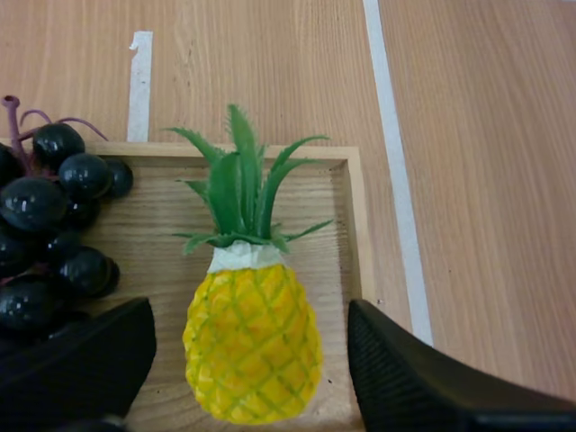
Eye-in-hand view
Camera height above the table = 0.202 m
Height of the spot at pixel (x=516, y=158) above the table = 0.000 m
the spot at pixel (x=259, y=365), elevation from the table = 0.066 m
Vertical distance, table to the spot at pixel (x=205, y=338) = 0.058 m
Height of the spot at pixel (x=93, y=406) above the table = 0.106 m
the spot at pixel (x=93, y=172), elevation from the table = 0.049 m
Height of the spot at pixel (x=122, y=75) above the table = 0.000 m
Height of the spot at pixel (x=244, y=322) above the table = 0.065 m
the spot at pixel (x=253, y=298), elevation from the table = 0.064 m
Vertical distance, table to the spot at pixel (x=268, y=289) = 0.063 m
